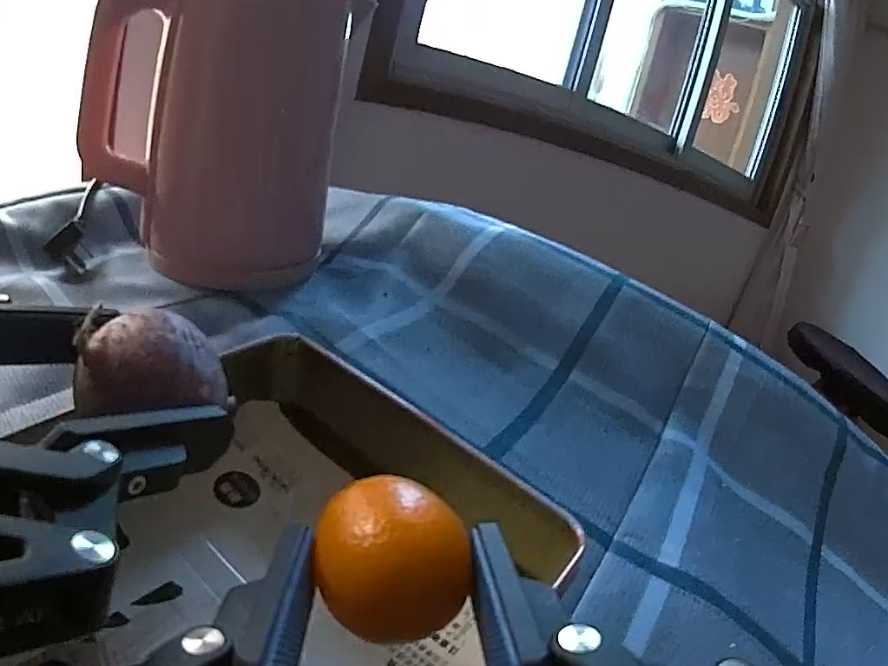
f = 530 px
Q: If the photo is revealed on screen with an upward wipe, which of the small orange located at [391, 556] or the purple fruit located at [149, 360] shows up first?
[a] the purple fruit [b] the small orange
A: [b]
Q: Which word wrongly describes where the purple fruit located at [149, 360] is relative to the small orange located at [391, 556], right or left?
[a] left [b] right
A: [b]
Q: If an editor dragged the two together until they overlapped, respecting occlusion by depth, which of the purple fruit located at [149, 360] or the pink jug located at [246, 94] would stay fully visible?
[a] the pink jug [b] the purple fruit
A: [b]
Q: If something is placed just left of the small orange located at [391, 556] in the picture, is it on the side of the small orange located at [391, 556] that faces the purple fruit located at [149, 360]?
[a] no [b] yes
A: [b]
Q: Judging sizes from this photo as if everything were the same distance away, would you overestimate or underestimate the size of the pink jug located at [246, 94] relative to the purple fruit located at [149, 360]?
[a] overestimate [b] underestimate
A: [b]
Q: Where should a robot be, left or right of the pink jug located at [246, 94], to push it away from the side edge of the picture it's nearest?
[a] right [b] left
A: [b]
